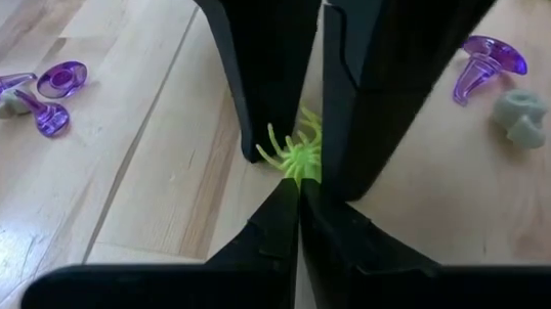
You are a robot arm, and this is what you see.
The small purple trinket at pixel (64, 78) is roughly 0.6 in across.
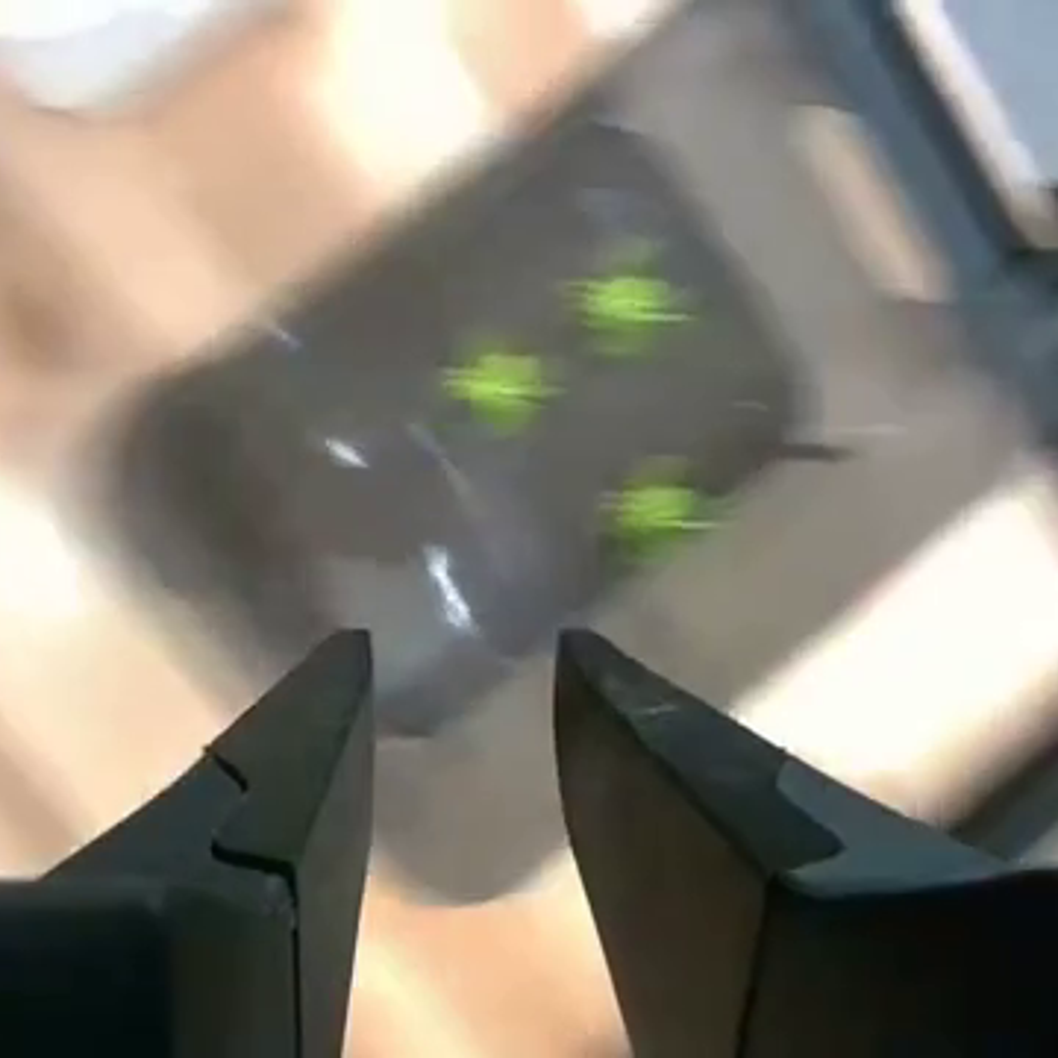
The lime-green plastic spider at pixel (501, 386) is roughly 1.0 in across.
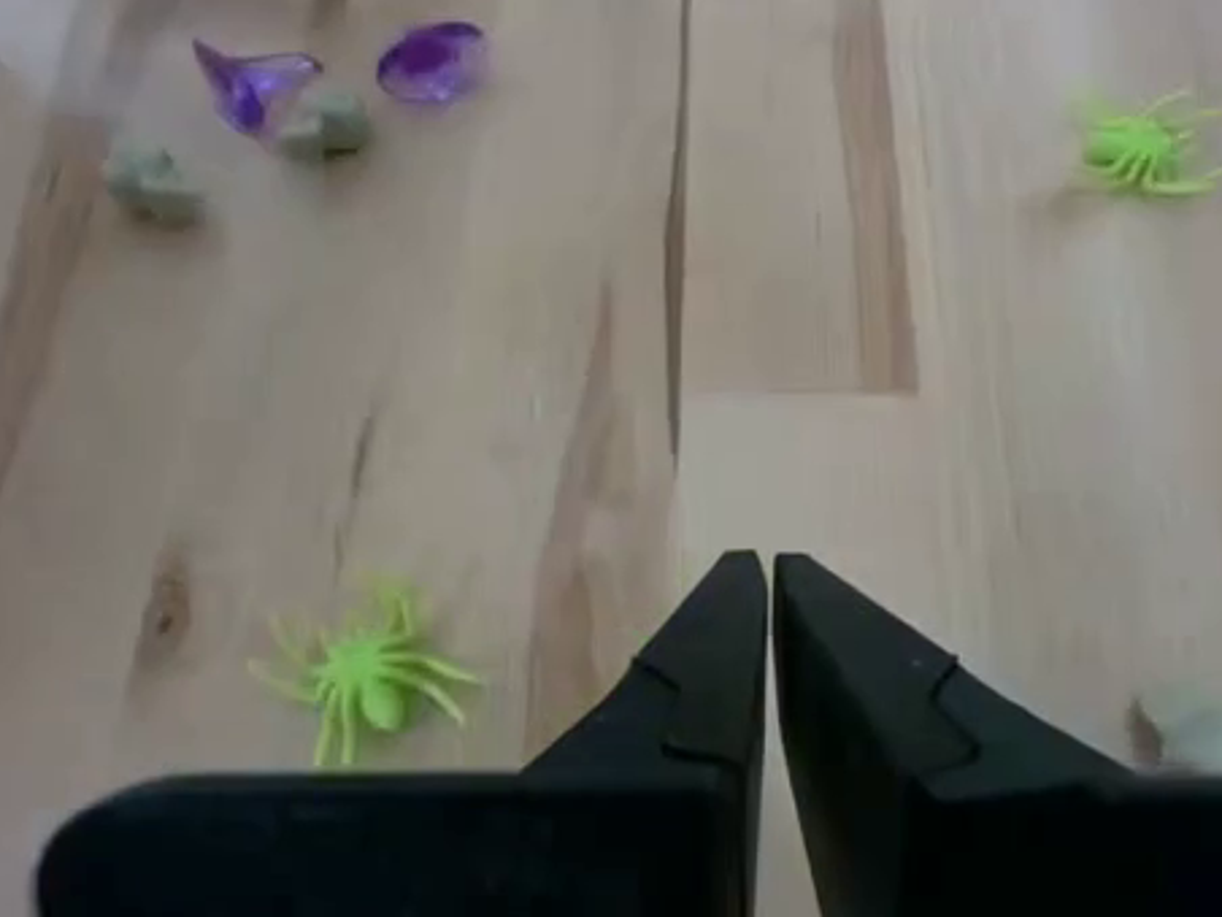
The tiny purple trinket at pixel (431, 63) is roughly 0.8 in across.
